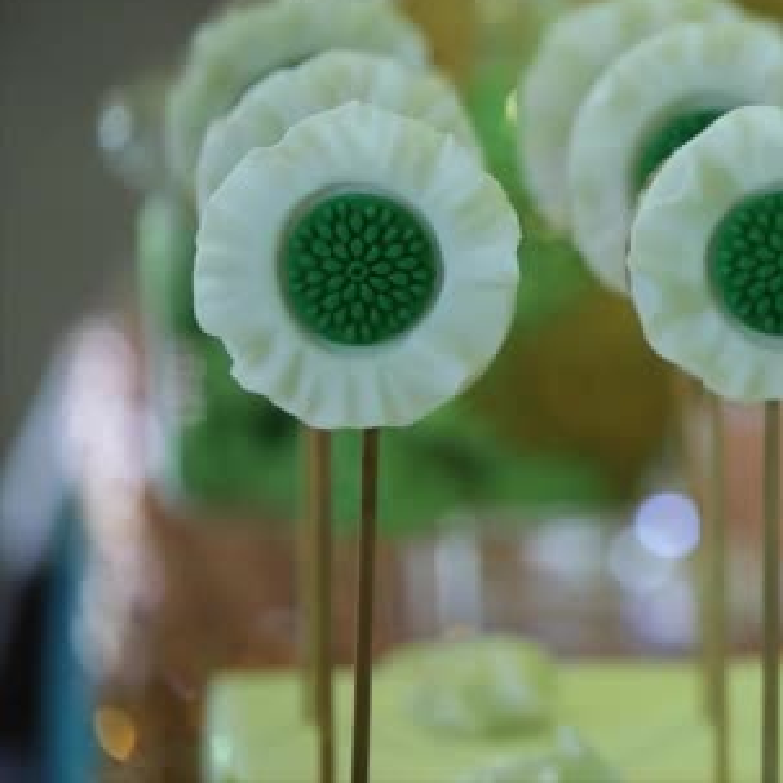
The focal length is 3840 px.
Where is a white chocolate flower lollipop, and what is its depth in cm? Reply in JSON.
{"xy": [357, 270], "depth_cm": 61.7}
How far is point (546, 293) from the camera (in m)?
0.926
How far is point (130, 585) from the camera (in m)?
0.982
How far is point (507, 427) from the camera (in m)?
0.940
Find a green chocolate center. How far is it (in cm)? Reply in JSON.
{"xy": [360, 270], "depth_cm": 61.7}
